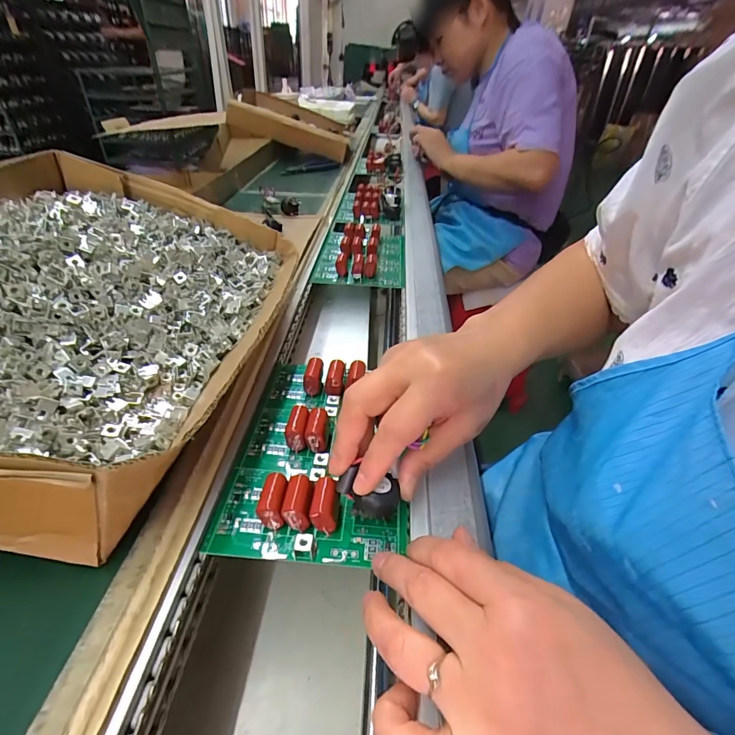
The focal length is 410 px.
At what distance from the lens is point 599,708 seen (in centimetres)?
14.9

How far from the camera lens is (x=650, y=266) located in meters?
0.30

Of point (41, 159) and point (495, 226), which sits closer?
point (41, 159)

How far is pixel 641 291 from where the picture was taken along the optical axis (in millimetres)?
311

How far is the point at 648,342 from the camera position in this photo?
0.25 m

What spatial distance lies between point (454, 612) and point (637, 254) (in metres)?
0.27

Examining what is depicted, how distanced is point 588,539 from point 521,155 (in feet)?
2.83

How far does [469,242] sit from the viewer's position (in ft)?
3.43

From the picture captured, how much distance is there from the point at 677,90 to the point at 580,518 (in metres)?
0.26

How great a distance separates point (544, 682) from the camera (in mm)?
151

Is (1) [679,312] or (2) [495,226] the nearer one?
(1) [679,312]

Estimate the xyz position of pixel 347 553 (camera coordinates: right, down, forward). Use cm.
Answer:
(-1.2, 11.1, 24.3)

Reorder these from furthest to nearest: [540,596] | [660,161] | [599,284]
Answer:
[599,284]
[660,161]
[540,596]

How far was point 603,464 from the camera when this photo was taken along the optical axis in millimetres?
236

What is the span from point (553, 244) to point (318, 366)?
3.383 feet

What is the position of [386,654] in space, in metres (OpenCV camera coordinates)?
(0.008, 0.124, 0.175)

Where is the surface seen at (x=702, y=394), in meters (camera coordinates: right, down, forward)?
(0.161, 0.013, 0.195)

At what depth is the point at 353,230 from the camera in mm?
633

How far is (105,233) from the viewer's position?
36.6 cm

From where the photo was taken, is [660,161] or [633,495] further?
[660,161]

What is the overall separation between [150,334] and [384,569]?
26.0 cm

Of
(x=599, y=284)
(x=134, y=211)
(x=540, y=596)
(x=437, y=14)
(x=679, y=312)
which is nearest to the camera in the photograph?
(x=540, y=596)

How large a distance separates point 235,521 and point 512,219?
102.5 cm
